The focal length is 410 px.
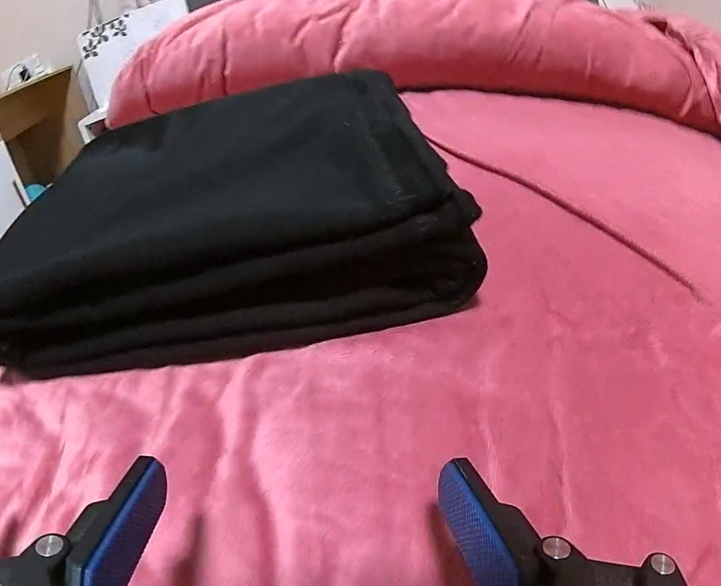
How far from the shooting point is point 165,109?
0.602 meters

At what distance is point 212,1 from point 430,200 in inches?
72.26

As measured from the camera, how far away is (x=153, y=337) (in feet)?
0.611

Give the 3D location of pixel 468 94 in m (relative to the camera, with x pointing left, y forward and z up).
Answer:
(-0.173, 0.568, 0.307)

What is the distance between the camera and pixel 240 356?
198mm

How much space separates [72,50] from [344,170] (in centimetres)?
219.1

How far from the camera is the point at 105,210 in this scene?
0.657 feet

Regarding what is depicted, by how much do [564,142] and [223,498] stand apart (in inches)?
17.98

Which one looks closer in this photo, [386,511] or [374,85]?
[386,511]

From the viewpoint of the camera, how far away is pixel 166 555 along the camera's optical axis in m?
0.120

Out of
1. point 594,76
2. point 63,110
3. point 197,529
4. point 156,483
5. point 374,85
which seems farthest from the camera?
point 63,110

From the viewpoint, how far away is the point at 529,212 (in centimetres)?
26.9

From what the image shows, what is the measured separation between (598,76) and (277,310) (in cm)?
67.7

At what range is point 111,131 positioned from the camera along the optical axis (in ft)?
0.993

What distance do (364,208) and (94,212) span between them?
15.8cm

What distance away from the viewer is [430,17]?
0.528 meters

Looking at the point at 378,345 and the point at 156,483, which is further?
the point at 378,345

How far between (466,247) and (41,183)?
2489 millimetres

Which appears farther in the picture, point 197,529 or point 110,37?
point 110,37

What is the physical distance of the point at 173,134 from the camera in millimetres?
270

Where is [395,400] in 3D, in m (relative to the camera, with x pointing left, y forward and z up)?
(-0.016, 0.171, -0.045)

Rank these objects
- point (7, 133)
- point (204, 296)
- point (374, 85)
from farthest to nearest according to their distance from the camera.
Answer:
1. point (7, 133)
2. point (374, 85)
3. point (204, 296)

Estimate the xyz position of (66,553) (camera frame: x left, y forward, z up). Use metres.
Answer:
(0.058, 0.054, -0.051)
